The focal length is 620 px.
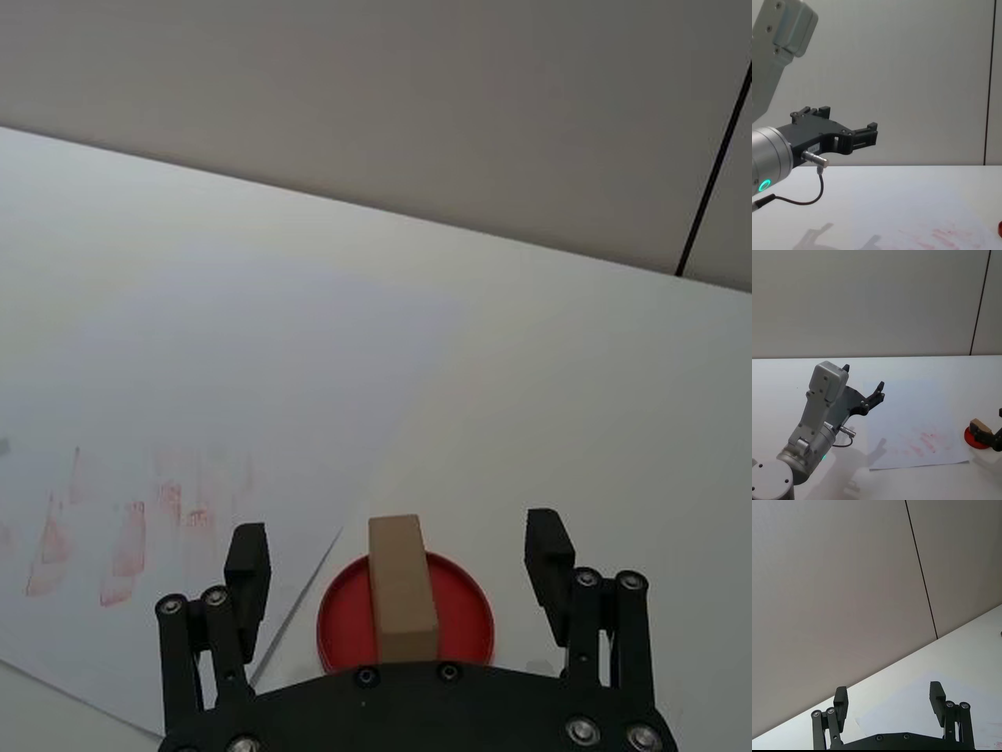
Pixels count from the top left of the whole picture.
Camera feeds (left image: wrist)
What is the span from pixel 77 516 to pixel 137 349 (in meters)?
0.120

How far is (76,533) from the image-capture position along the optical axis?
0.265 m

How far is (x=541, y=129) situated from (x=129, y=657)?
39.6cm

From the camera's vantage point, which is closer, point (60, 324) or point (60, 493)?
point (60, 493)

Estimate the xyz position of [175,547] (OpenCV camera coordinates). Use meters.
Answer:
(-0.085, 0.073, 0.262)

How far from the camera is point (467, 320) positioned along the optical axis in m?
0.393

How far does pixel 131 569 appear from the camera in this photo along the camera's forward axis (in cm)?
25.3

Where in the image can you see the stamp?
[400,588]

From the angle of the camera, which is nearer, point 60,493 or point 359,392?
point 60,493

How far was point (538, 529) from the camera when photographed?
0.167 m

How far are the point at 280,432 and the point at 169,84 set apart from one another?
37.5 cm

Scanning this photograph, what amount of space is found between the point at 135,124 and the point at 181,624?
545 millimetres

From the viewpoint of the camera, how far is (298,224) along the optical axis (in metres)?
0.482

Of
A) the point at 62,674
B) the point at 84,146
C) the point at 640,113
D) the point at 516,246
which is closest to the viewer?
the point at 62,674

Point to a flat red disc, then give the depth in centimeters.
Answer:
[462,624], 23.6 centimeters

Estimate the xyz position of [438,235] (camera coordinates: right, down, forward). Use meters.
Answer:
(0.047, -0.107, 0.472)

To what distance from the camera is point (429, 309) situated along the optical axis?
40.2 cm

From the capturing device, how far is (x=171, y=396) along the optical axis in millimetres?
333

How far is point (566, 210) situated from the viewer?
451 mm
